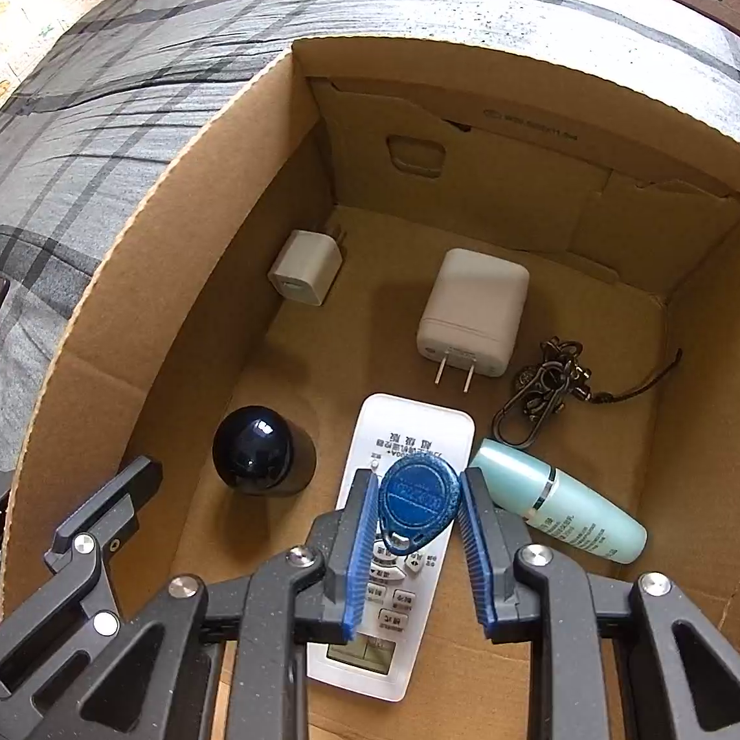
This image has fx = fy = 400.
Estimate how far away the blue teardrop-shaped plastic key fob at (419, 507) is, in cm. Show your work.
Actual size ≈ 3.0 cm
Opposite edges: (419, 452), (419, 549)
Apparent size = 549 - 452 = 97 px
Depth = focal length · actual size / apparent size = 400 · 3.0 / 97 = 12.4 cm
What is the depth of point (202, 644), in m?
0.061
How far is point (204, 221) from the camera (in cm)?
12.2
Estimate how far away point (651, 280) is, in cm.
18.8
